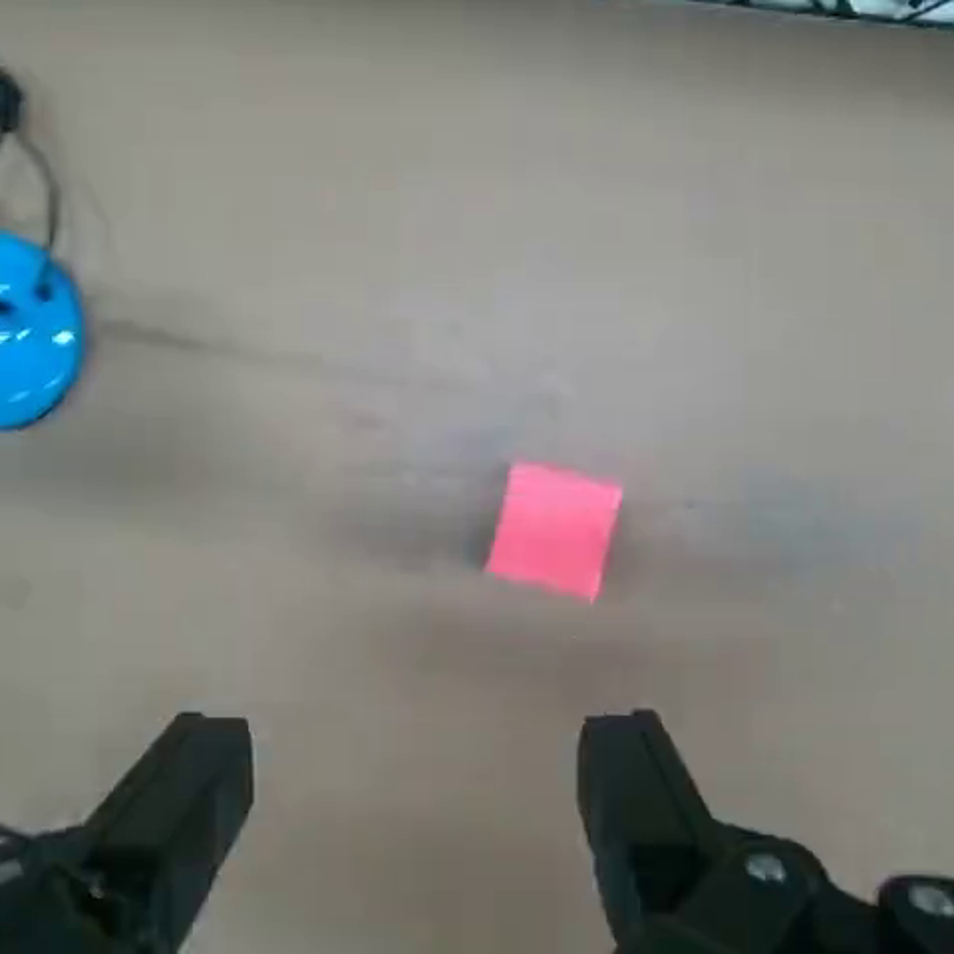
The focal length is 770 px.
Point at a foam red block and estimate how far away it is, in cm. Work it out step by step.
Pixel: (557, 517)
Endpoints: (541, 585), (569, 471)
Apparent size = sqrt((569 - 541)**2 + (585 - 471)**2) = 117 px
Real size ~ 6.2 cm
Depth = focal length * real size / apparent size = 770 * 6.2 / 117 = 40.8 cm
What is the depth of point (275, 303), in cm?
53.1
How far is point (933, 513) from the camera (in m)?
0.511
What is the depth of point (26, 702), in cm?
56.7
